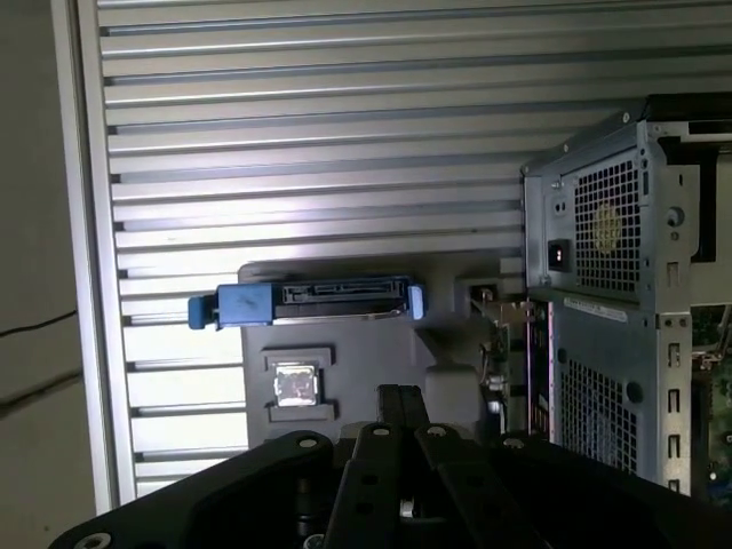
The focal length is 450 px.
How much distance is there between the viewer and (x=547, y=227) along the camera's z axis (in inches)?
13.99

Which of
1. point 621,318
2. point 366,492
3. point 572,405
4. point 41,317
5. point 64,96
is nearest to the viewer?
point 366,492

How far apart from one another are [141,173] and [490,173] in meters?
0.288

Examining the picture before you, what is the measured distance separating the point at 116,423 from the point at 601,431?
0.371m

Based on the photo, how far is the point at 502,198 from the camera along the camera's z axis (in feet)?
1.228

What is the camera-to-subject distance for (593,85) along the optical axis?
1.213 feet

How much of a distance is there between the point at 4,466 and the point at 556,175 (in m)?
1.531

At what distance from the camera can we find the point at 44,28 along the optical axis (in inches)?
45.19

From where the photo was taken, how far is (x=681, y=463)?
212 millimetres

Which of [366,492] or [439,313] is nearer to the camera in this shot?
[366,492]

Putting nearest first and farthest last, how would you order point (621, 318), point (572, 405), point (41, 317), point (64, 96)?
point (621, 318), point (572, 405), point (64, 96), point (41, 317)

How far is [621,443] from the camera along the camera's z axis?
24.6 cm

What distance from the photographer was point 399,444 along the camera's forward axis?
4.38 inches

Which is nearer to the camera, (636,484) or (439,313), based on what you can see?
(636,484)

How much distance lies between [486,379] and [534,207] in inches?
5.66

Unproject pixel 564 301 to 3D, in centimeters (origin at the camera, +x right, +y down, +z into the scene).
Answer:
(13.2, 1.4, 30.2)

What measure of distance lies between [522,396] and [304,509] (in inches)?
12.42

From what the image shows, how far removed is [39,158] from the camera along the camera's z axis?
1.156 m

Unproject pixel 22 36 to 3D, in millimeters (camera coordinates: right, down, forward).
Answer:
(-882, -624, 1147)

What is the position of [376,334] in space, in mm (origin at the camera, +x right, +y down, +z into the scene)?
(8, 45, 371)

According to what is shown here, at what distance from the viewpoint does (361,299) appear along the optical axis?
224 millimetres

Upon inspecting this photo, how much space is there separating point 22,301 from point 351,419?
1.197 metres
